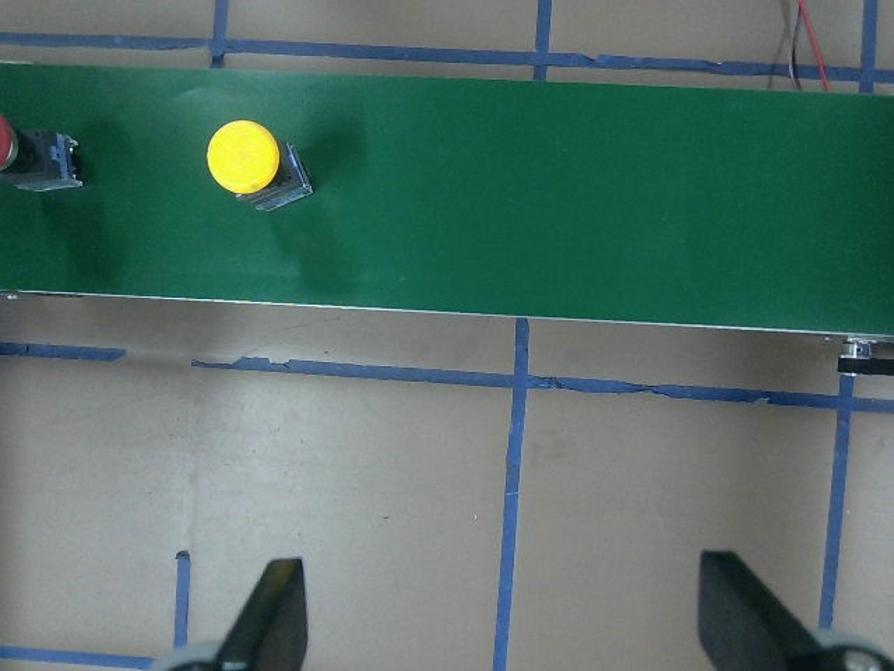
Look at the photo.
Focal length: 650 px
Taken left-right from the claw, the yellow-capped button at pixel (242, 153) is located 12.5cm left.
Ignoring sideways offset, the yellow-capped button at pixel (242, 153) is ahead of the fingertips along the approach axis by 20.5cm.
In the wrist view, the vertical jog that puts the tool tip in line with the yellow-capped button at pixel (242, 153) is 13.9cm up.
